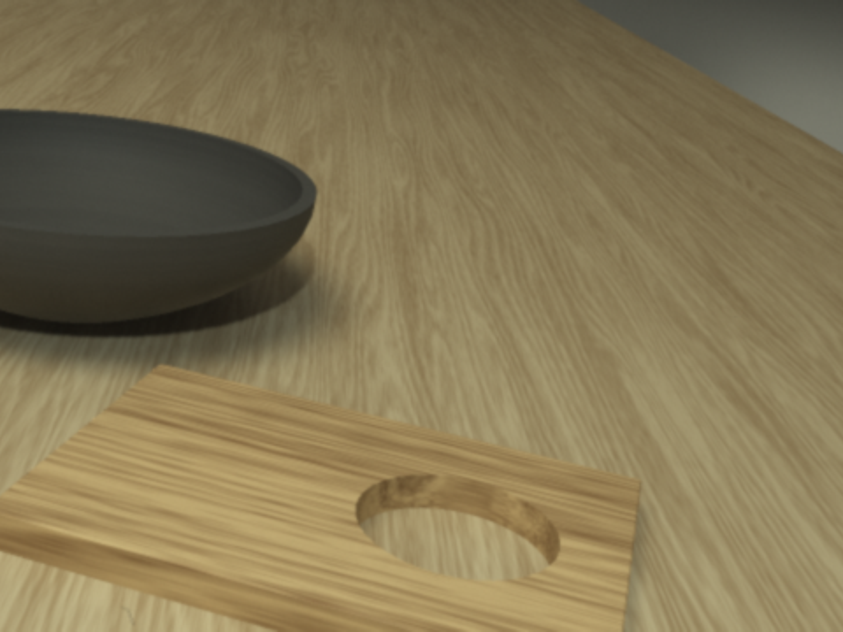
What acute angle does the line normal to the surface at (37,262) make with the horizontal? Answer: approx. 19 deg
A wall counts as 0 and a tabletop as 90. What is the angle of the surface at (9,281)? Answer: approx. 38 deg
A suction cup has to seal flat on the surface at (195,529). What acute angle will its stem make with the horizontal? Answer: approx. 90 deg
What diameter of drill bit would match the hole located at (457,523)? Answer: approx. 4.7 cm
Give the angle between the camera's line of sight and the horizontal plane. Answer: approx. 19 deg
